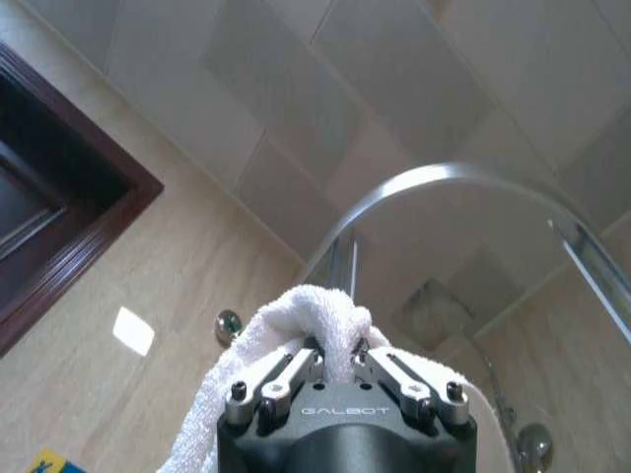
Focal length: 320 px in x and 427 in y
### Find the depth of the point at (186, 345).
37.1 inches

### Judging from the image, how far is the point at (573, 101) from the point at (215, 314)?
50.4 inches

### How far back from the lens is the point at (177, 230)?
44.8 inches

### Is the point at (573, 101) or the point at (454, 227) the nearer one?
the point at (573, 101)

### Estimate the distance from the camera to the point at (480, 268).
51.8 inches

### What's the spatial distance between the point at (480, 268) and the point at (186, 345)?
44.3 inches

